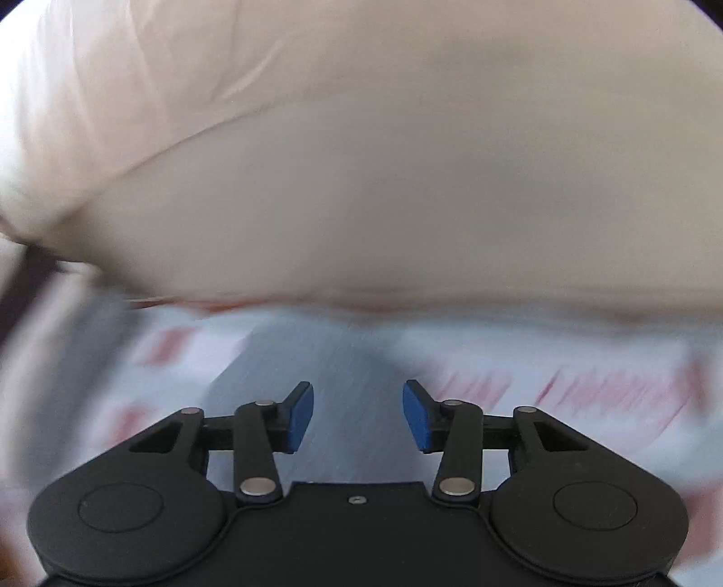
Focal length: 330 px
> distance camera the point at 88,343
a. 0.555 metres b. 0.220 metres c. 0.882 metres d. 0.349 metres
d. 0.349 metres
> Distance from camera: which is greater, the point at 227,443 or the point at 631,332?
a. the point at 631,332 b. the point at 227,443
a. the point at 631,332
> Not the pixel distance, the real one: how far is the point at 494,427 from the point at 88,343?
a. 0.479 metres b. 1.035 metres
a. 0.479 metres
> What's the camera's distance to the point at 350,572?
a. 0.010 metres b. 0.019 metres c. 0.036 metres
c. 0.036 metres
